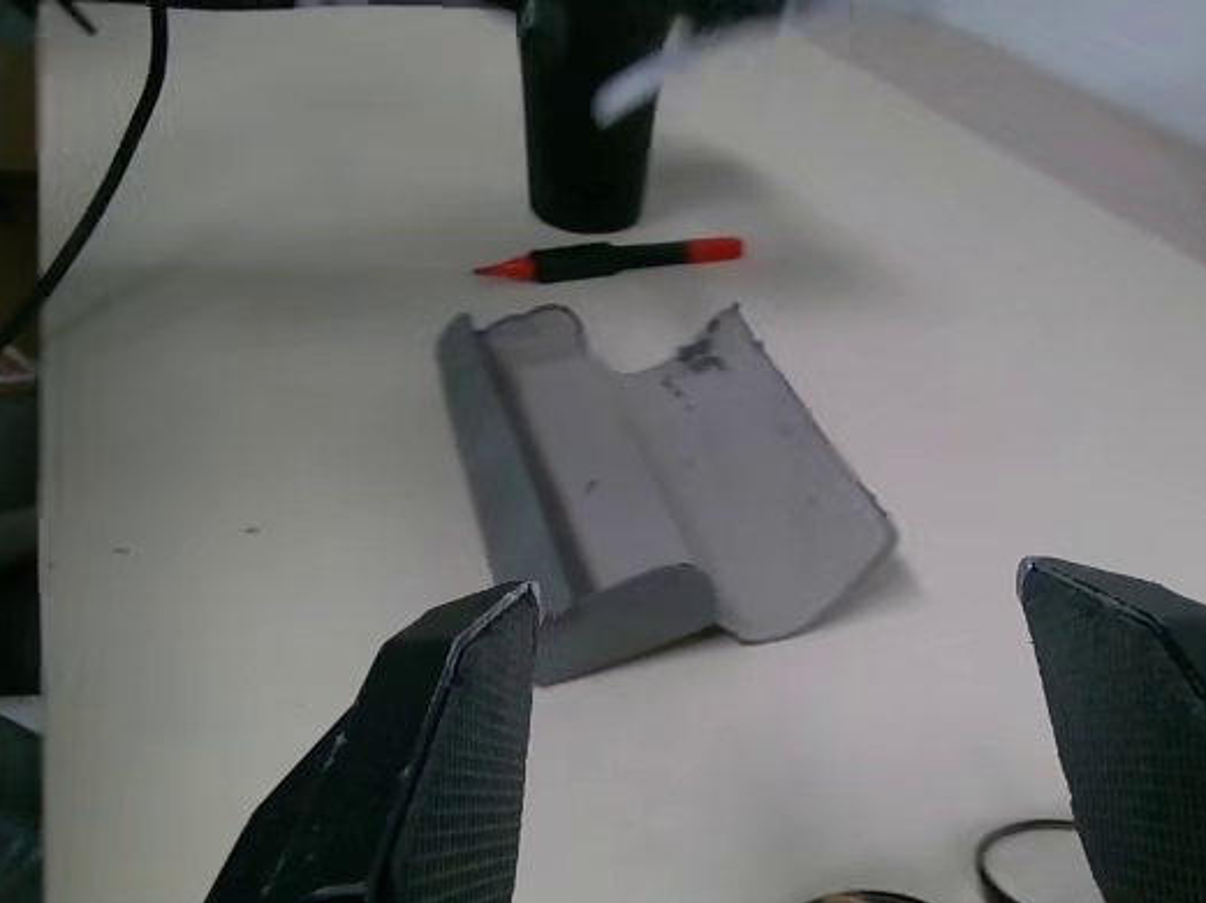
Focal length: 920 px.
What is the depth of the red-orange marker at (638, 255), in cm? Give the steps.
Real size ≈ 13.6 cm
Edges: (475, 274), (742, 244)
Size in pixels = sqrt((742 - 475)^2 + (274 - 244)^2) = 269 px
Distance = focal length * real size / size in pixels = 920 * 13.6 / 269 = 46.5 cm
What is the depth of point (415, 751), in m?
0.066
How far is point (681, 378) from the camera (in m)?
0.373
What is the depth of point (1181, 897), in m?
0.071
